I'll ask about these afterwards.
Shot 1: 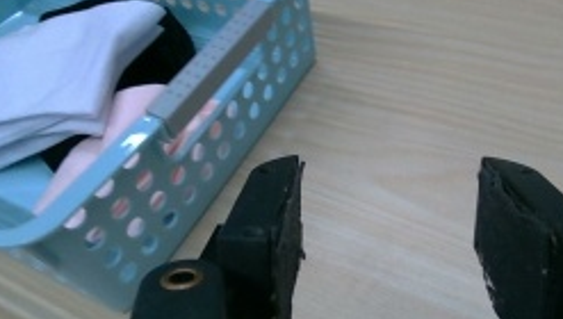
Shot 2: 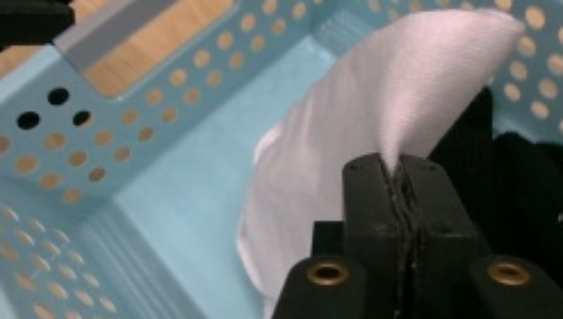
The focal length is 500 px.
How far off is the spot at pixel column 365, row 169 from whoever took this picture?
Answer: 10.6 centimeters
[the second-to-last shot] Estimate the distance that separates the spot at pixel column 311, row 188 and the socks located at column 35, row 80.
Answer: 16.8 centimeters
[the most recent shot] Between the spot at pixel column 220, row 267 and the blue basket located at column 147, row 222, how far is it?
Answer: 4.8 centimeters
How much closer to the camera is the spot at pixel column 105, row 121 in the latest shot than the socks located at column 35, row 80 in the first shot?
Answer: 5.8 centimeters
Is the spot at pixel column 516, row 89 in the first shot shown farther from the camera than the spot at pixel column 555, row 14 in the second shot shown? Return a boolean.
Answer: True
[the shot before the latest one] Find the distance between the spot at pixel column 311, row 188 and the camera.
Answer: 26.2 centimeters
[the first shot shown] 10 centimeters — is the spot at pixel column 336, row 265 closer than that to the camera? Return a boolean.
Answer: False
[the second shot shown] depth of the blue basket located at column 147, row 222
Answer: 25.8 centimeters
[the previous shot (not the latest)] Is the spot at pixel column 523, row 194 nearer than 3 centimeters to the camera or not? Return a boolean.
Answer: False
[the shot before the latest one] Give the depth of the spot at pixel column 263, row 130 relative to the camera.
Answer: 29.2 centimeters
